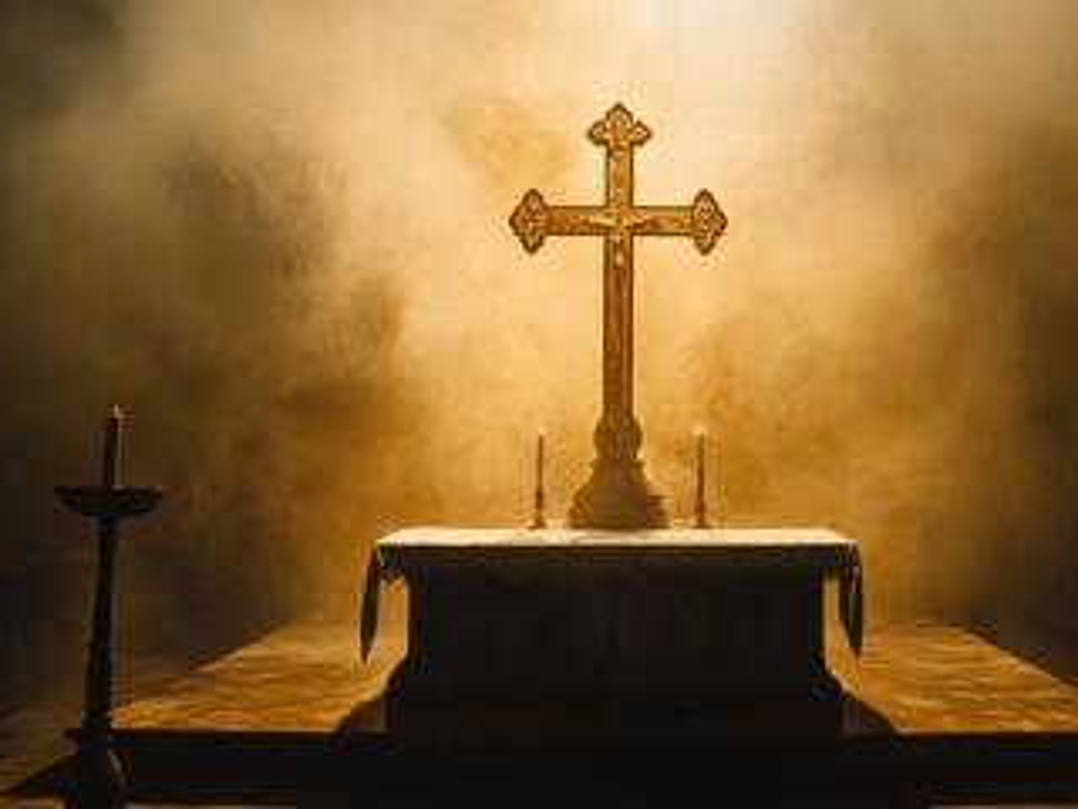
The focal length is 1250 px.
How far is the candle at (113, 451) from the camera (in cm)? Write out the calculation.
Endpoints: (115, 404), (108, 487)
Actual size ~ 26.3 cm
Size in the image = sqrt((115 - 108)**2 + (487 - 404)**2) = 83 px
Depth = focal length * actual size / size in the image = 1250 * 26.3 / 83 = 396.1 cm
